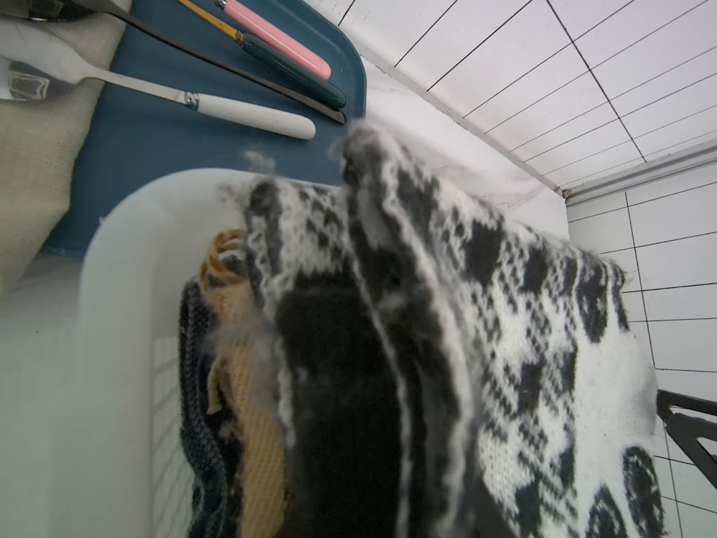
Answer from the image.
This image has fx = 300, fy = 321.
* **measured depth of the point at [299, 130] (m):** 0.244
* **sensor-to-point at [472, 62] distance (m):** 0.355
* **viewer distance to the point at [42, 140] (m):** 0.148
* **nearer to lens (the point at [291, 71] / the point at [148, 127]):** point at [148, 127]
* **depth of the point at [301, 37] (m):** 0.270
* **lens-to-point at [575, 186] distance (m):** 0.622
